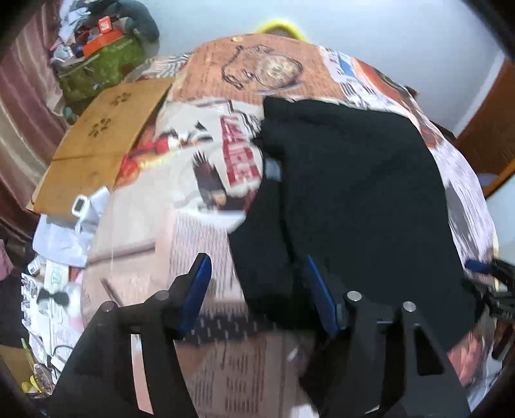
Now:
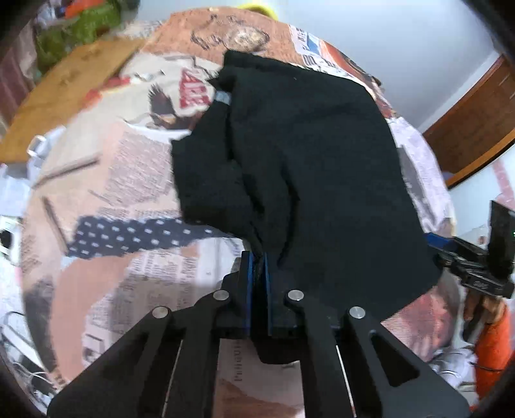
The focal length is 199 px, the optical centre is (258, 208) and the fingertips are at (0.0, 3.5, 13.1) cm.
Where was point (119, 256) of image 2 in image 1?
[195, 347]
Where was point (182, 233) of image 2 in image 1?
[250, 325]
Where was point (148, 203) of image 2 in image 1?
[213, 295]
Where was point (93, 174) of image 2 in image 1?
[153, 263]
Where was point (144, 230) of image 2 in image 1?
[214, 322]
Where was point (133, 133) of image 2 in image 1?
[185, 219]
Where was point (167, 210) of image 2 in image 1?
[233, 302]
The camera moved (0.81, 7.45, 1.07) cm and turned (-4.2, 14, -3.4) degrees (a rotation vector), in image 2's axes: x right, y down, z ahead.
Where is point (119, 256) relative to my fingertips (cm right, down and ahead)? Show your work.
Same point in image 1: (195, 347)
Lens distortion: too large to triangulate
Depth ≈ 12.2 cm
Right of the camera ≈ -10.8 cm
Down from the camera ≈ 3.7 cm
From the fingertips = (right, down, depth) − fingertips = (-10.8, 3.7, 12.2) − (0.0, 3.5, 13.1) = (-10.8, 0.2, -0.9) cm
Between the fingers? no
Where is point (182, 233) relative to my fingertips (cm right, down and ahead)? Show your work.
Same point in image 1: (250, 325)
Lens distortion: too large to triangulate
Depth ≈ 14.5 cm
Right of the camera ≈ -6.0 cm
Down from the camera ≈ 1.9 cm
From the fingertips = (right, down, depth) − fingertips = (-6.0, 1.9, 14.5) − (0.0, 3.5, 13.1) = (-6.0, -1.6, 1.4) cm
Between the fingers? no
